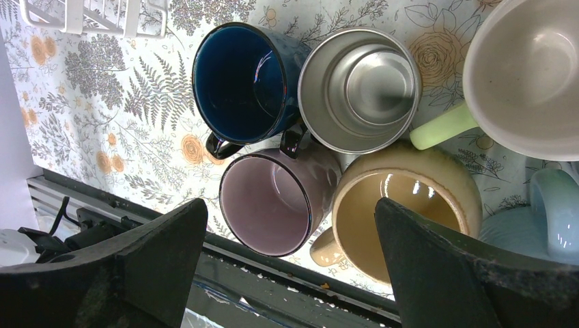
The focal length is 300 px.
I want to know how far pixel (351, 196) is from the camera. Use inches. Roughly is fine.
8
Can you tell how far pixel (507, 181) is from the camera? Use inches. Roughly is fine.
9
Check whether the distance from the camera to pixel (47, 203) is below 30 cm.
No.
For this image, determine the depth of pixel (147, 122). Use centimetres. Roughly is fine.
41
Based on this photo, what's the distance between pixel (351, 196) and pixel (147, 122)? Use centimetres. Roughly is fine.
33
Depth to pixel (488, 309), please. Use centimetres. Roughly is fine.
6
